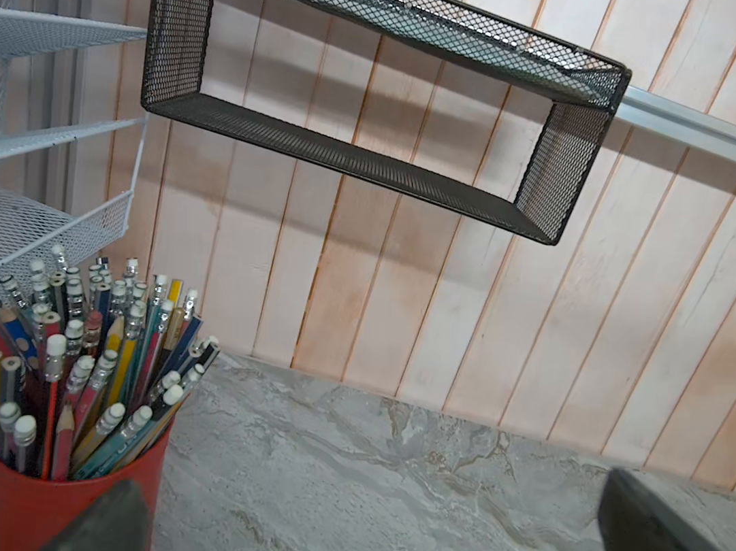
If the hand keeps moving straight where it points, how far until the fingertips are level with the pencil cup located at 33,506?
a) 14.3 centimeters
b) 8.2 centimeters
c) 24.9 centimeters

b

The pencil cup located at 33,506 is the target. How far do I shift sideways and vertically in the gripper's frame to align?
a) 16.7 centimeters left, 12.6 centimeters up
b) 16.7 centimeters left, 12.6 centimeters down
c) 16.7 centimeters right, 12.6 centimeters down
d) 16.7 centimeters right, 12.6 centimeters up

b

